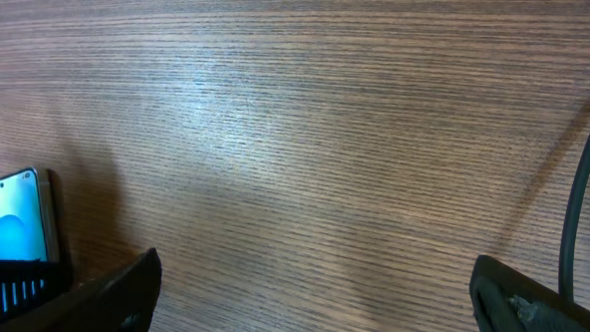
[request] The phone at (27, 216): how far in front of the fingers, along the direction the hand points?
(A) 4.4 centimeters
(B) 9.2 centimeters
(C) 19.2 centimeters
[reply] B
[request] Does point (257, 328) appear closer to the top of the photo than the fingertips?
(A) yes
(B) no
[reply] B
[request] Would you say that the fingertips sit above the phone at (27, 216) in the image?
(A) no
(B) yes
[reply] A
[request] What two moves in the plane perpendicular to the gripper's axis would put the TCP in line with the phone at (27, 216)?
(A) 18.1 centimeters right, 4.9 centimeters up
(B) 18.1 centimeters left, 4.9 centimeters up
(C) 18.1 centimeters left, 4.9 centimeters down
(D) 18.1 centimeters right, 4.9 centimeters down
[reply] C
